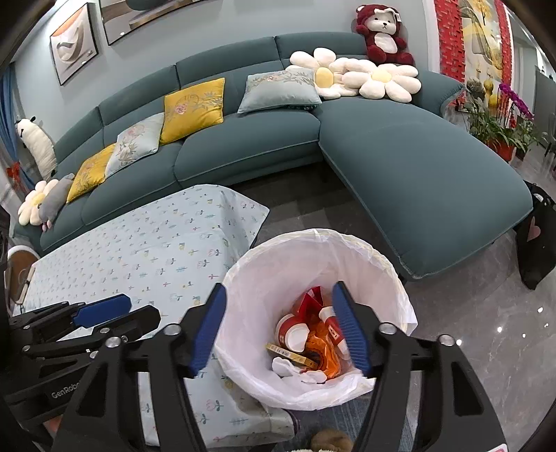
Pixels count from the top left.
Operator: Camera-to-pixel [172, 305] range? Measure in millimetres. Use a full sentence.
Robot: The camera depth at pixel [172, 305] is 305 mm.
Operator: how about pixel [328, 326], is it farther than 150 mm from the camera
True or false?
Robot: true
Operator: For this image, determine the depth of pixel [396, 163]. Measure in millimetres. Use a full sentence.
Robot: The camera is separated from pixel [396, 163] by 514 mm.
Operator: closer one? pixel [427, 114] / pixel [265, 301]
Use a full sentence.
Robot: Comparing pixel [427, 114] with pixel [265, 301], the nearer to the camera is pixel [265, 301].
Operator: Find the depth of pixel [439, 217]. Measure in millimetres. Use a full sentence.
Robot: The distance from the camera to pixel [439, 217] is 393 mm.
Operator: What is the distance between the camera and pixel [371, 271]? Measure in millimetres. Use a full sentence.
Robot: Pixel [371, 271] has a depth from the camera of 288 mm.
